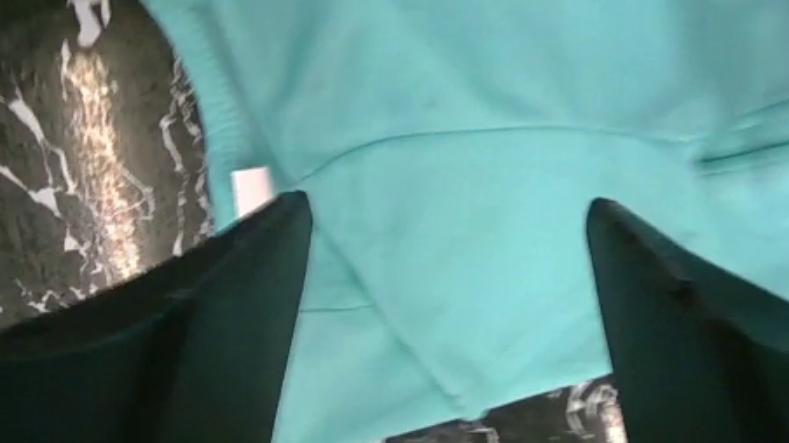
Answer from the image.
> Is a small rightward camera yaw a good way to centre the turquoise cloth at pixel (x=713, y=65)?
yes
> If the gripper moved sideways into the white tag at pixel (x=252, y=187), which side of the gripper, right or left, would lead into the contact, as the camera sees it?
left
